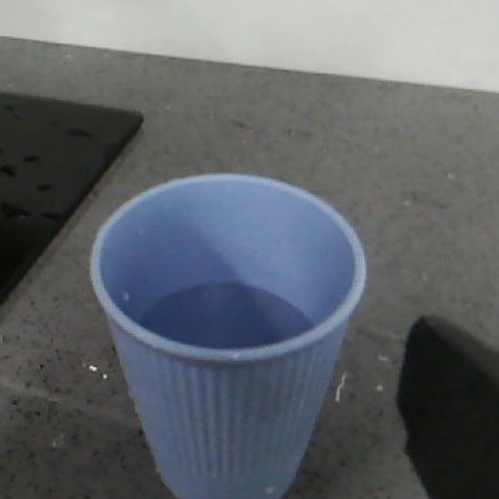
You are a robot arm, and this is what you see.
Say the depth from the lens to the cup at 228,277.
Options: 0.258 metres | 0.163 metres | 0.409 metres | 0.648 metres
0.258 metres
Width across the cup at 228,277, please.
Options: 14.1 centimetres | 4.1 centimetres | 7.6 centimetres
7.6 centimetres
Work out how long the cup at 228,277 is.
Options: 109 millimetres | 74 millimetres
109 millimetres
